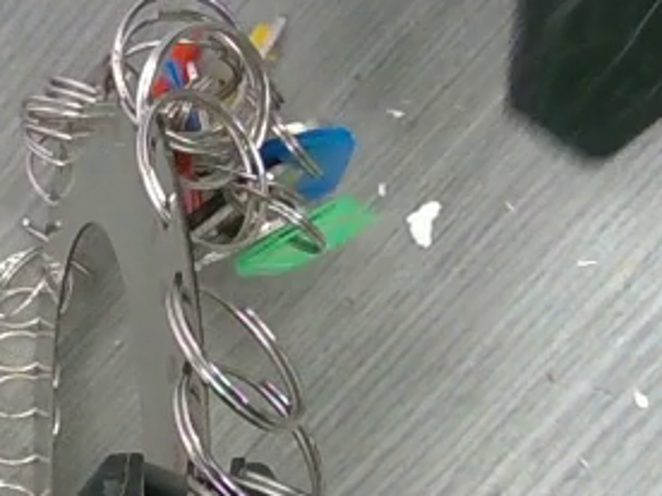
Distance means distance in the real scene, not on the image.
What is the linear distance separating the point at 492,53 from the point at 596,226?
4.7 centimetres

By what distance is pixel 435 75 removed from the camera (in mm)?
235

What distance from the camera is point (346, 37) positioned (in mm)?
238

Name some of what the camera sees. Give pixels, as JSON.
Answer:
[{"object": "keys", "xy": [284, 176]}, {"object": "keyring", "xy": [236, 391]}]

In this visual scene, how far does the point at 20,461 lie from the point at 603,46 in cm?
18.0

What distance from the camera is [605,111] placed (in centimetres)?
9.8

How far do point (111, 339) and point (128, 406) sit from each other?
17mm

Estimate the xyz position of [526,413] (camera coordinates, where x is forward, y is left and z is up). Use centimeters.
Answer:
(22.1, -4.4, -3.8)

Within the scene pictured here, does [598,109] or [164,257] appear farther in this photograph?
[164,257]

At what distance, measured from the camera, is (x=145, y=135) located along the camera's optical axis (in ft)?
0.440

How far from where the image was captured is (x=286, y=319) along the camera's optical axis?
227mm

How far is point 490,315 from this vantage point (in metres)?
0.225

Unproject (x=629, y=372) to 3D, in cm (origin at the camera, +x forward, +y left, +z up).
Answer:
(22.1, -6.6, -2.9)

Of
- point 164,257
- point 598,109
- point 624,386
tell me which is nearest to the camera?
point 598,109

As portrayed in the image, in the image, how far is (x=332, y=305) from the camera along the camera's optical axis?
227 mm

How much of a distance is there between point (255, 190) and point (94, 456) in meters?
0.114

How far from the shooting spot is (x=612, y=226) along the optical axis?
22.7 cm

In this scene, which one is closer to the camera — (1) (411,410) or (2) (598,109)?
(2) (598,109)
